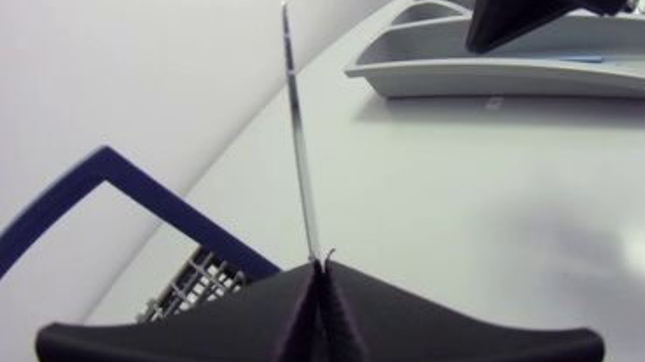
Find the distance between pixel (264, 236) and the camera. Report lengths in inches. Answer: 16.7
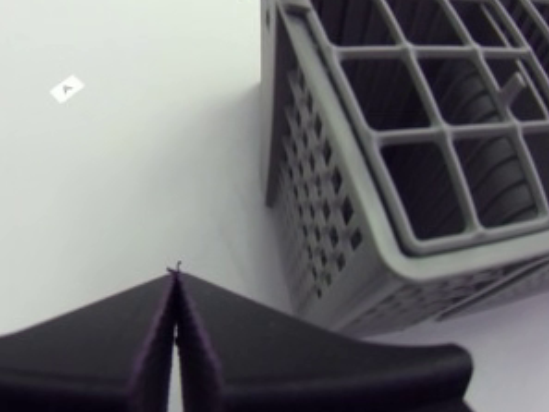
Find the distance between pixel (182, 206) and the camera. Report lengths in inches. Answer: 7.5
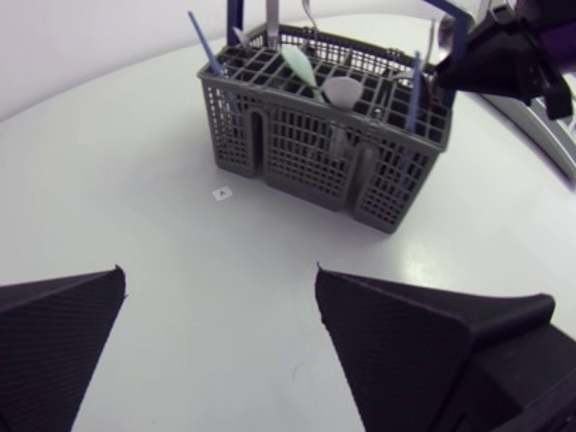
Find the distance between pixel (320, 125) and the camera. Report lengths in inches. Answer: 10.1
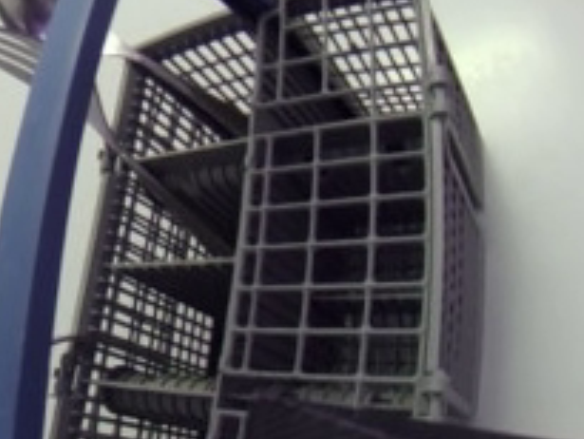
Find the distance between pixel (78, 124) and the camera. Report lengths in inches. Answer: 5.9
